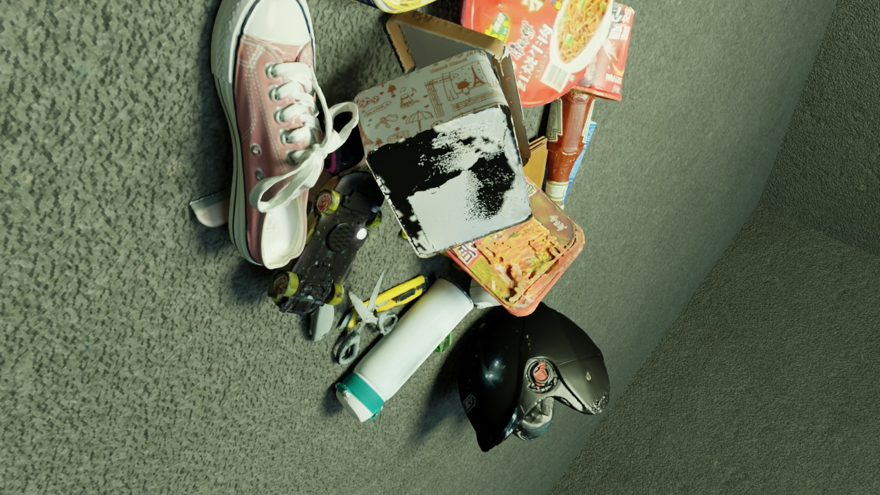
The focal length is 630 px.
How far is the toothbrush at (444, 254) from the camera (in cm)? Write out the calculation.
Edge pixels: (399, 232), (462, 268)
Real size across the view ≈ 10.0 cm
Apparent size = √((462 - 399)² + (268 - 232)²) = 73 px
Depth = focal length · real size / apparent size = 630 · 10.0 / 73 = 86.3 cm
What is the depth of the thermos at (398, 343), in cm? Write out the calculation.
Edge pixels: (461, 289), (346, 410)
Real size across the view ≈ 23.1 cm
Apparent size = √((461 - 346)² + (410 - 289)²) = 167 px
Depth = focal length · real size / apparent size = 630 · 23.1 / 167 = 87.1 cm
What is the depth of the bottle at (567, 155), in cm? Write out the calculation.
Edge pixels: (579, 90), (550, 199)
Real size across the view ≈ 17.0 cm
Apparent size = √((579 - 550)² + (199 - 90)²) = 113 px
Depth = focal length · real size / apparent size = 630 · 17.0 / 113 = 94.8 cm
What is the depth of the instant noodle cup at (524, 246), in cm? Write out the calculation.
Edge pixels: (560, 208), (484, 289)
Real size across the view ≈ 15.1 cm
Apparent size = √((560 - 484)² + (289 - 208)²) = 111 px
Depth = focal length · real size / apparent size = 630 · 15.1 / 111 = 85.7 cm
